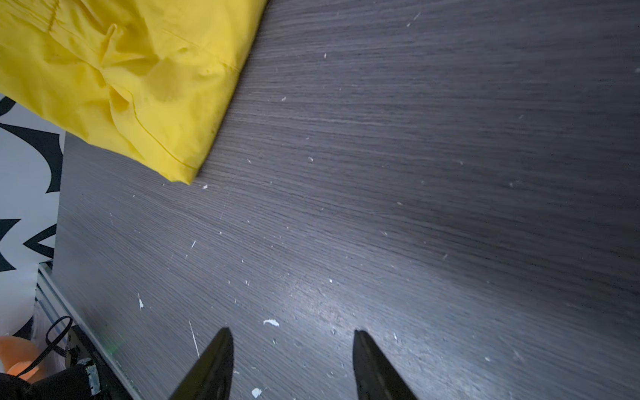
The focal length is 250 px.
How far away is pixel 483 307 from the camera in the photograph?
0.143 m

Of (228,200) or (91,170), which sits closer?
(228,200)

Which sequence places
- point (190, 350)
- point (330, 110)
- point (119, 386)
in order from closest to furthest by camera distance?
point (330, 110)
point (190, 350)
point (119, 386)

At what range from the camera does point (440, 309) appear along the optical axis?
0.151 metres

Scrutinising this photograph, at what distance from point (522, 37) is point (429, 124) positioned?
0.054 meters

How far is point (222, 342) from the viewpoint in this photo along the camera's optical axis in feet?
0.275

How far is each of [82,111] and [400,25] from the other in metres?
0.340

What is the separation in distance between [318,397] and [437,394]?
0.081 m

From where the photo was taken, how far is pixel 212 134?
230 mm

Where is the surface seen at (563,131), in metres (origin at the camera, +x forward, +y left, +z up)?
(0.130, -0.111, 0.030)

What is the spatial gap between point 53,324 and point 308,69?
0.608 meters

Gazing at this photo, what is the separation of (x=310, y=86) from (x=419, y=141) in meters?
0.088

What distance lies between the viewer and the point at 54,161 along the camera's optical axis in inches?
17.74

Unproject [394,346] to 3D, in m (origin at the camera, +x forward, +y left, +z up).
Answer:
(0.162, -0.044, -0.084)

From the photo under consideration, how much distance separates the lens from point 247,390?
0.216 meters

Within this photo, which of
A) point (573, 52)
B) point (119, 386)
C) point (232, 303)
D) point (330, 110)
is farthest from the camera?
point (119, 386)

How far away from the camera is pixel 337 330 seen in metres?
0.179

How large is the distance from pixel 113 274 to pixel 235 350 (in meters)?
0.241

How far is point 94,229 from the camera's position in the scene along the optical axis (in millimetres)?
359

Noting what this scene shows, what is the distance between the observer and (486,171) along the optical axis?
14.2 centimetres

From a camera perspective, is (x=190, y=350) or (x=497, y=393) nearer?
(x=497, y=393)

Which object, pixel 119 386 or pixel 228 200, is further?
pixel 119 386

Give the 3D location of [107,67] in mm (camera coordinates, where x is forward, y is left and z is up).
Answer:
(239, 220, 129)
